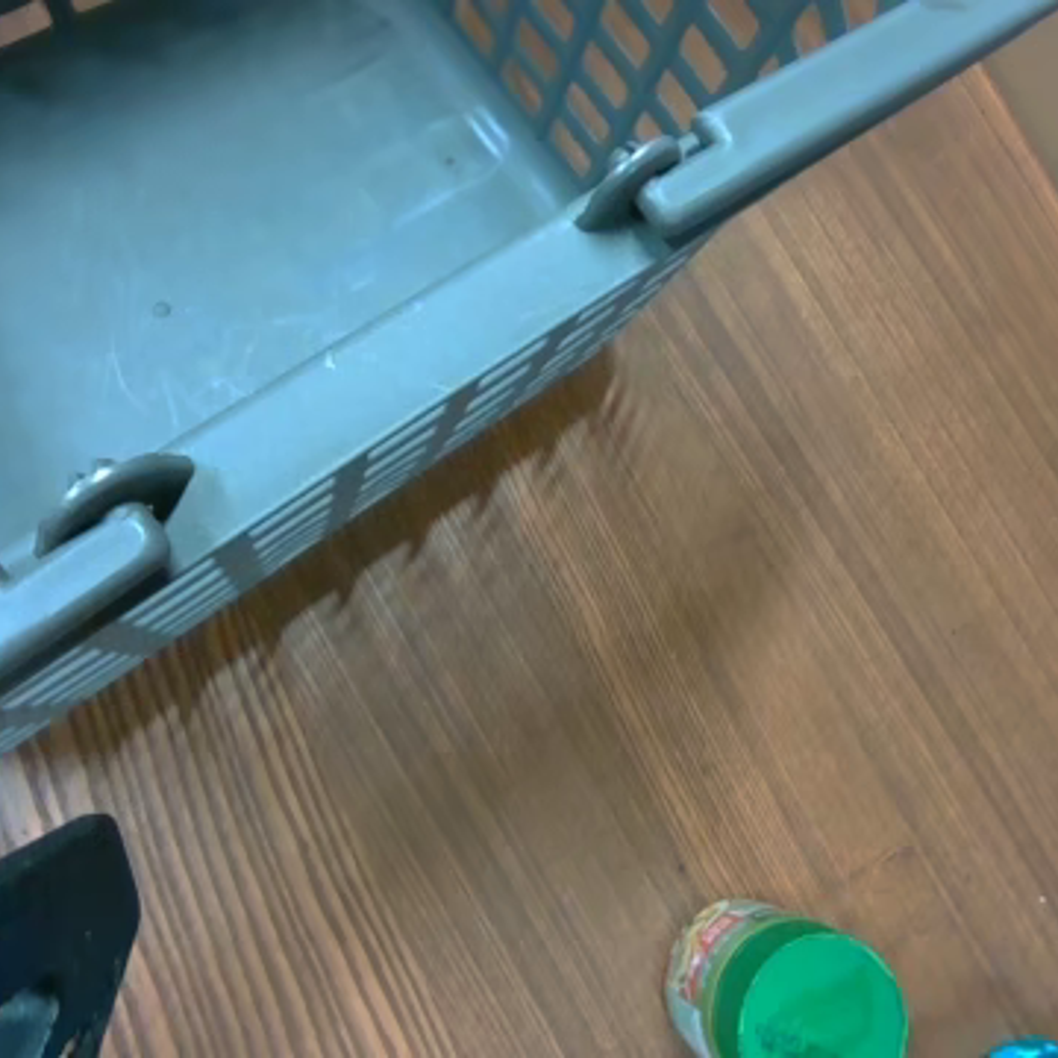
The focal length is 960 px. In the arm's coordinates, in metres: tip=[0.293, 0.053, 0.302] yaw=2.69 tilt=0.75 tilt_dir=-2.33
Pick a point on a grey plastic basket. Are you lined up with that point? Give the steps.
Grey plastic basket: pixel (213, 245)
Where the gripper would land if lowered vertically: (400, 794)
Offset right in the image ≈ -0.093 m
Offset up in the image ≈ 0.217 m
Image right, in the arm's axes = (cos(yaw), sin(yaw)) = (cos(2.69), sin(2.69)) = (-0.900, 0.436)
Image up, in the arm's axes = (-sin(yaw), cos(yaw)) = (-0.436, -0.900)
Move = offset right × image right + offset up × image up = -0.093 × (-0.900, 0.436) + 0.217 × (-0.436, -0.900) = (-0.011, -0.236) m
Goal = tip + move = (0.293, 0.053) + (-0.011, -0.236) = (0.282, -0.183) m
Distance to move = √((-0.011)² + (-0.236)²) = 0.236 m
Lined up (within 0.02 m)? 0.236 ≥ 0.02, so no
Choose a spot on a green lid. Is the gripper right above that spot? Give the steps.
Green lid: pixel (827, 1012)
Where the gripper would land if lowered vertically: (400, 794)
Offset right in the image ≈ 0.146 m
Offset up in the image ≈ -0.072 m
Image right, in the arm's axes = (cos(yaw), sin(yaw)) = (cos(2.69), sin(2.69)) = (-0.900, 0.436)
Image up, in the arm's axes = (-sin(yaw), cos(yaw)) = (-0.436, -0.900)
Move = offset right × image right + offset up × image up = 0.146 × (-0.900, 0.436) + (-0.072) × (-0.436, -0.900) = (-0.100, 0.128) m
Goal = tip + move = (0.293, 0.053) + (-0.100, 0.128) = (0.193, 0.181) m
Distance to move = √((-0.100)² + 0.128²) = 0.162 m
Lined up (within 0.02 m)? 0.162 ≥ 0.02, so no
